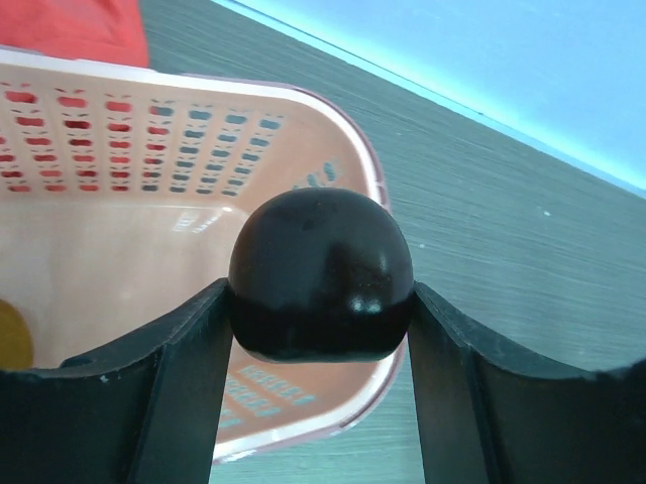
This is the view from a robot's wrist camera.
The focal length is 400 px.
Do you have the dark fruit in sight?
Answer:
yes
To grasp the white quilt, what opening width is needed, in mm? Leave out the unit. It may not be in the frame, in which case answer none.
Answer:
none
